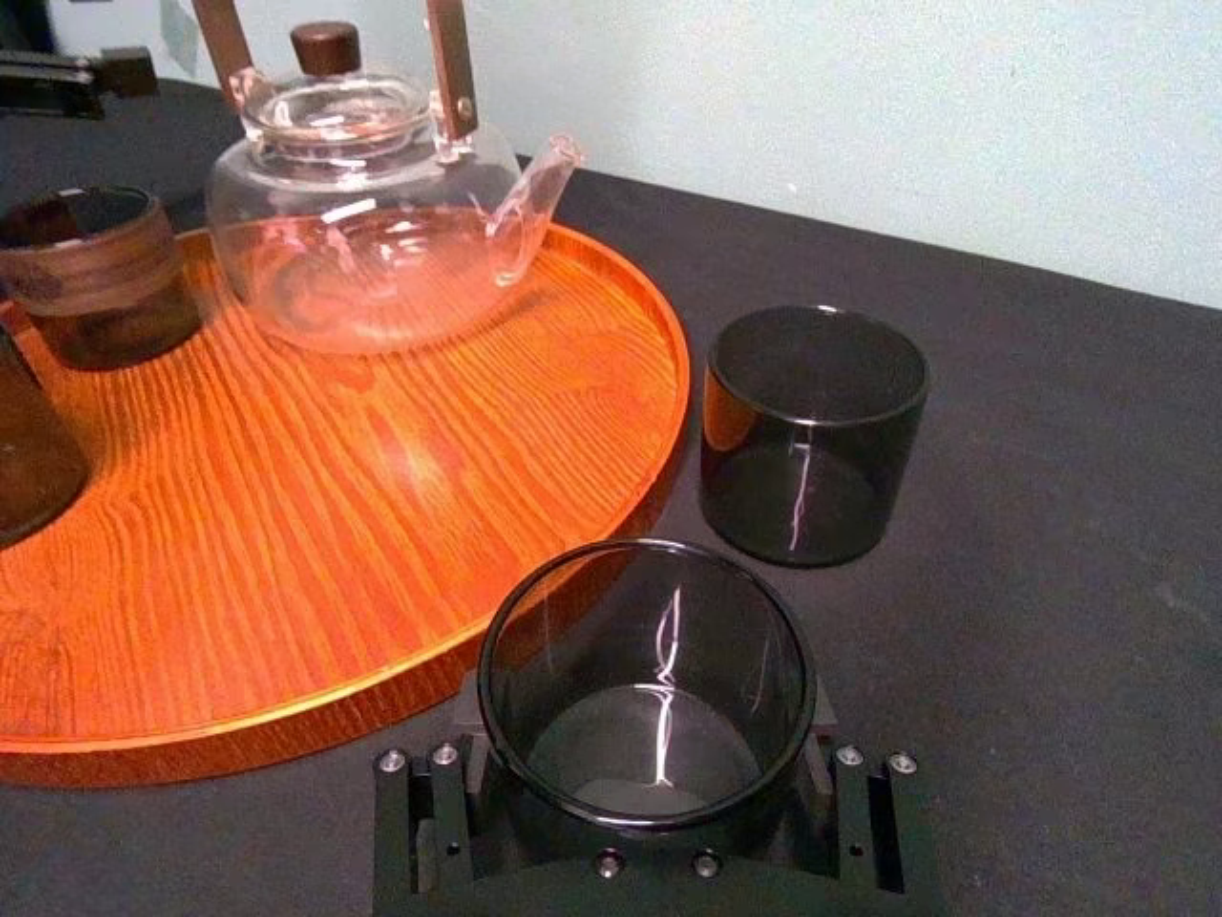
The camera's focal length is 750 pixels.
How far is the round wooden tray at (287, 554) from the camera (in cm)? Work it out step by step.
Real span ≈ 20.9 cm
Opposite edges: (69, 510), (659, 501)
Span in the image = sqrt((659 - 69)^2 + (510 - 501)^2) = 590 px
Depth = focal length * real span / span in the image = 750 * 20.9 / 590 = 26.6 cm
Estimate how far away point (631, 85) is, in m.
0.470
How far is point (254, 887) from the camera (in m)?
0.170
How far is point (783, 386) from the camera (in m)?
0.266
